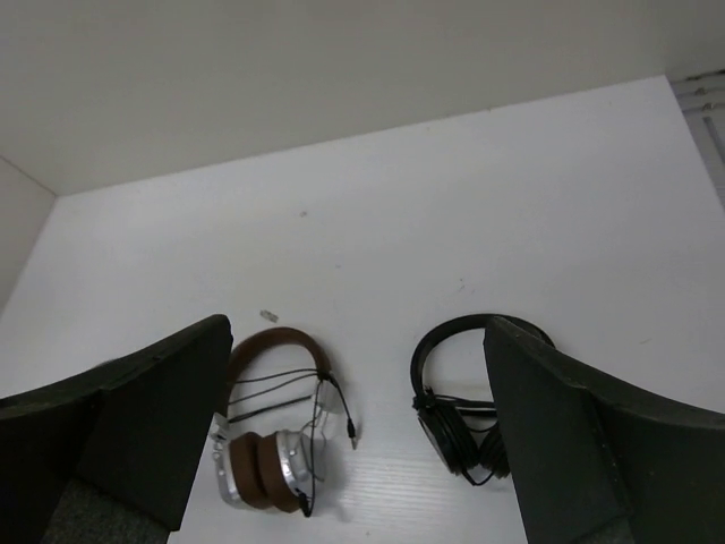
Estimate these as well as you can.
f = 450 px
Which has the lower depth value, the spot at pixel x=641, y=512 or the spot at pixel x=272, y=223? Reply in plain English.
That's the spot at pixel x=641, y=512.
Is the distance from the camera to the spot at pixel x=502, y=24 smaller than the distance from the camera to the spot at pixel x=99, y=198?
Yes
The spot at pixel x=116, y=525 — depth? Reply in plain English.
It's about 8.5 centimetres away.
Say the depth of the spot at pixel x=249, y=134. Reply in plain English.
Roughly 72.5 centimetres.
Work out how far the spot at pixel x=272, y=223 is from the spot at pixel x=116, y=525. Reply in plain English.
Looks like 61.5 centimetres.
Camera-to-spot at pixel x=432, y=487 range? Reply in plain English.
Roughly 44.0 centimetres.
